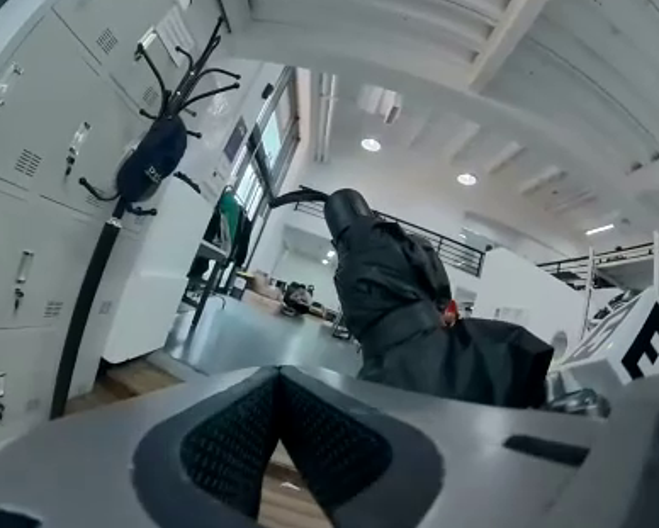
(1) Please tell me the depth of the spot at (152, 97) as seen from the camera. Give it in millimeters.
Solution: 714 millimeters.
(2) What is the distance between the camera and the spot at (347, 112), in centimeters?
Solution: 538.6 centimeters.
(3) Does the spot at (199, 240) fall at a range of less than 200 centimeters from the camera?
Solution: Yes.
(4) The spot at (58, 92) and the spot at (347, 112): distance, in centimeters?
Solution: 597.2 centimeters.
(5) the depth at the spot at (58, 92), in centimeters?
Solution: 35.9 centimeters.
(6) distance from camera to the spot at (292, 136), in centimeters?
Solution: 558.6 centimeters.
